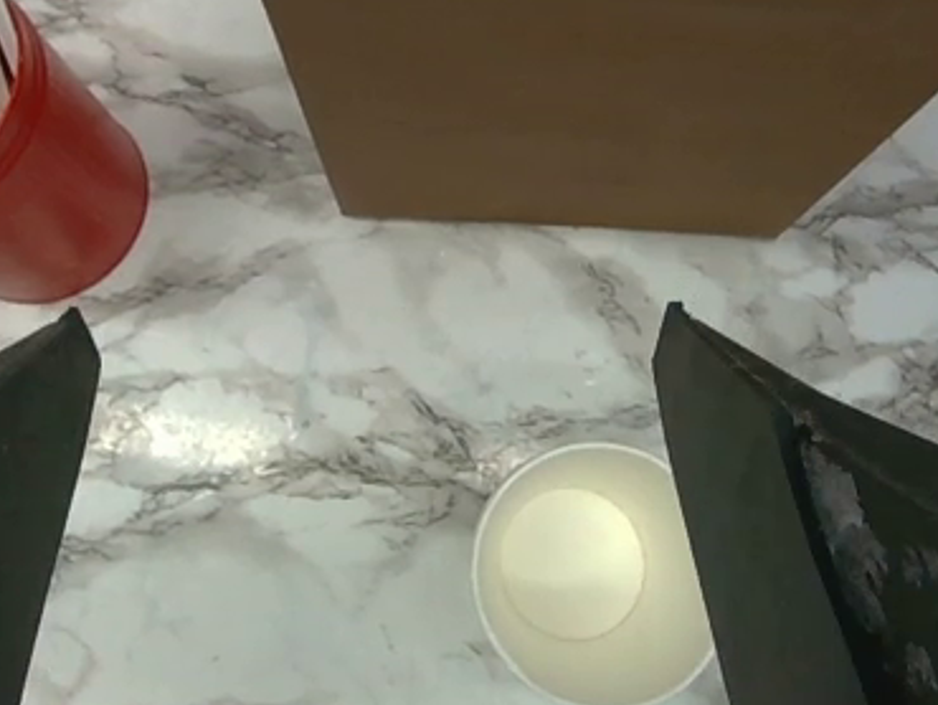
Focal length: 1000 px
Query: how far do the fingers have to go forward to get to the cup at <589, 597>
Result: 0.067 m
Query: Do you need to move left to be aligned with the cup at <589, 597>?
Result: no
